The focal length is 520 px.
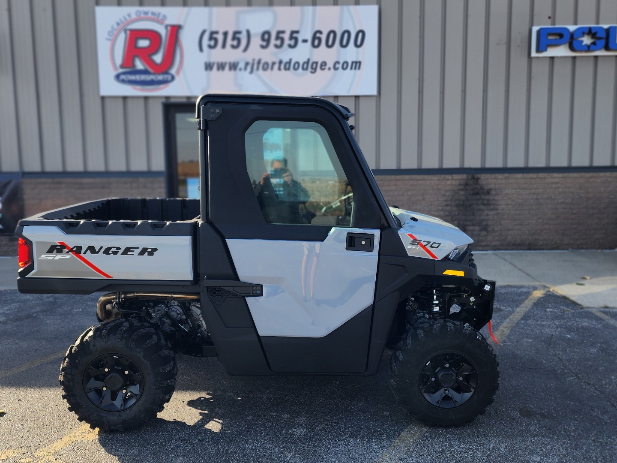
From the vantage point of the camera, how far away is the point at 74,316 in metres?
6.23

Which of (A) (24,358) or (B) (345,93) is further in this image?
(B) (345,93)

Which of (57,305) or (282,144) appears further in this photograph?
(57,305)

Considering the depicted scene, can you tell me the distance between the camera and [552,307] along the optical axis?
6.61 meters

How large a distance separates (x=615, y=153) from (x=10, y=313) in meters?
10.5

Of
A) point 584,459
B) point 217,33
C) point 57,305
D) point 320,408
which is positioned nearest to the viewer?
point 584,459

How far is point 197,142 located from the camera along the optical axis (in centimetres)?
998

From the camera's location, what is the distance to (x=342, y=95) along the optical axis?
975 centimetres

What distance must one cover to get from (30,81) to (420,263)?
8.96 metres

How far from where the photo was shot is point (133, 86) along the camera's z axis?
31.5 ft

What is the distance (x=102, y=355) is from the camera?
11.6ft

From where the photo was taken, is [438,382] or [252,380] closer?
[438,382]

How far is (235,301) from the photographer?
11.6 feet

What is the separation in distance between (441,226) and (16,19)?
924 centimetres

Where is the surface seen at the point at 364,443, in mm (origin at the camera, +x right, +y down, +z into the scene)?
(382, 1440, 3512)

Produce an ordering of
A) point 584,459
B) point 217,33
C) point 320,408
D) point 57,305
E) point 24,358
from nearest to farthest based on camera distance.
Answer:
point 584,459
point 320,408
point 24,358
point 57,305
point 217,33

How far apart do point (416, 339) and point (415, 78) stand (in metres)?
7.25

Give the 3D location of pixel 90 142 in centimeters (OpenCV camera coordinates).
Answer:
(-412, -169, 974)

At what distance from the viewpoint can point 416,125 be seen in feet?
32.3

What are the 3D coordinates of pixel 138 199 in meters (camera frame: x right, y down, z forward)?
(-1.70, -0.32, 5.16)

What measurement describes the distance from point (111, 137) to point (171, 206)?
543 cm

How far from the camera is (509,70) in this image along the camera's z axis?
975 cm

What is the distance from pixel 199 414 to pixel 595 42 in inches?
380
